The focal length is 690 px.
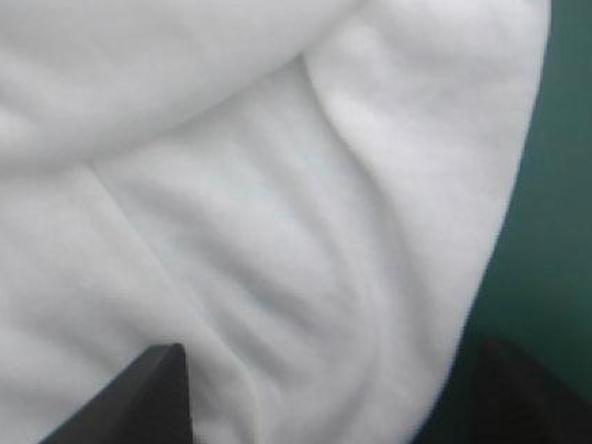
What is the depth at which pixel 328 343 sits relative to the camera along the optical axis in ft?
0.38

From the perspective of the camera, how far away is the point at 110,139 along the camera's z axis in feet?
0.39

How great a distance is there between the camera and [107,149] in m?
0.12

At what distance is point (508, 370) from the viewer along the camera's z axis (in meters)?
0.10

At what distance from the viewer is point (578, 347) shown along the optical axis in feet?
0.38

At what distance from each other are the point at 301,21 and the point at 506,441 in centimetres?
7.3

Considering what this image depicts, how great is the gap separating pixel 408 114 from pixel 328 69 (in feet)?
0.05

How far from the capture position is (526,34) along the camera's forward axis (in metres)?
0.11

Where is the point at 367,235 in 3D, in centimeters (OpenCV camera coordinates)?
(1.2, 0.2, 11.5)

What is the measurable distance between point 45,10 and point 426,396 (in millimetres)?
88

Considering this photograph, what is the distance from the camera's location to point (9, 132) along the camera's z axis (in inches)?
4.70

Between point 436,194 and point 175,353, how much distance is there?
0.165 feet

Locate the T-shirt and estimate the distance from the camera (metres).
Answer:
(222,187), 0.117 metres

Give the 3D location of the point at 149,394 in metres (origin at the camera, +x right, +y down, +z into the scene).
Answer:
(-0.021, 0.025, 0.101)

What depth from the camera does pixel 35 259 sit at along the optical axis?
0.400ft
